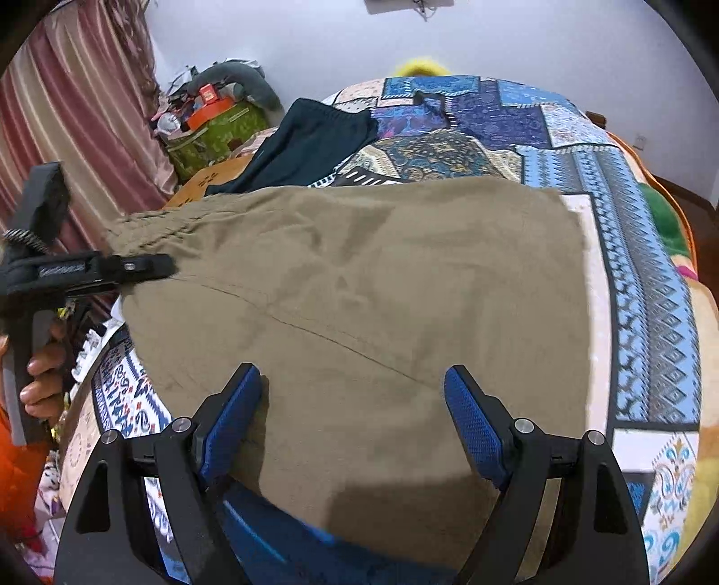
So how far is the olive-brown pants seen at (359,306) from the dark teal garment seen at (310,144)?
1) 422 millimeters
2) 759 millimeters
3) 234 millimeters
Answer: 1
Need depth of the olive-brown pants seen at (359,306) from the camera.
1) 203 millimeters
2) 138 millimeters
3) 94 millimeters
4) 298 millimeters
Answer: 2
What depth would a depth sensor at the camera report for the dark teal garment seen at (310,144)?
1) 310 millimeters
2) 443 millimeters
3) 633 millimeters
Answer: 2
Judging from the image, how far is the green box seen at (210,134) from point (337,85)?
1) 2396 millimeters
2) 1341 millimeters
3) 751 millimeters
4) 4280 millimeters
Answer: 3
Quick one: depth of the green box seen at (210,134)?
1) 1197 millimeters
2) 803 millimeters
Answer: 1
